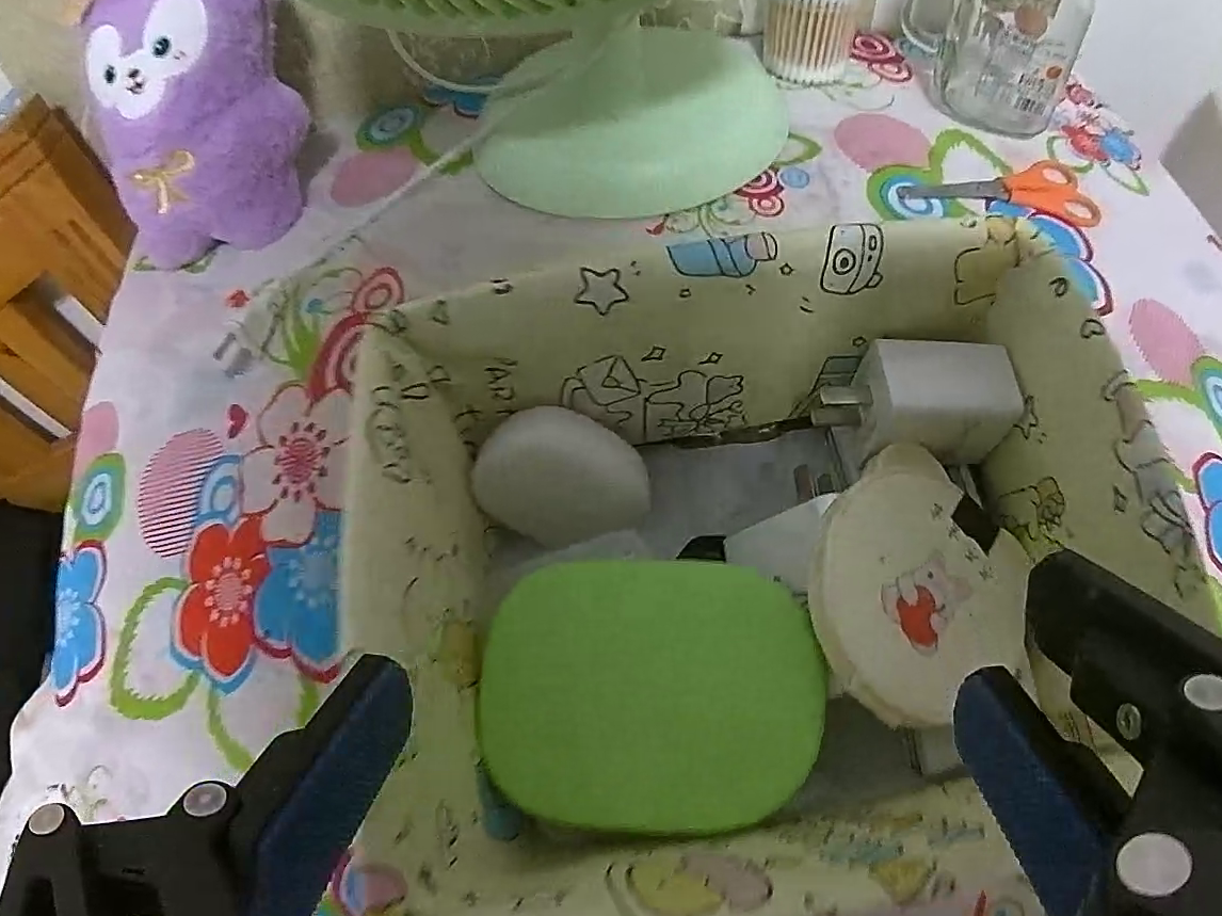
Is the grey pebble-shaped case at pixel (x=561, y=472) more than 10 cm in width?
no

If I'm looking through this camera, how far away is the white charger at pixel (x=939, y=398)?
17.7 cm

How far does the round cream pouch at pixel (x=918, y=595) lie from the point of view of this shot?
16.5 cm

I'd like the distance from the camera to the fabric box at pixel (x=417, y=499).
15.6 cm

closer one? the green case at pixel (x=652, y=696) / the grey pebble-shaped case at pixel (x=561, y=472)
the green case

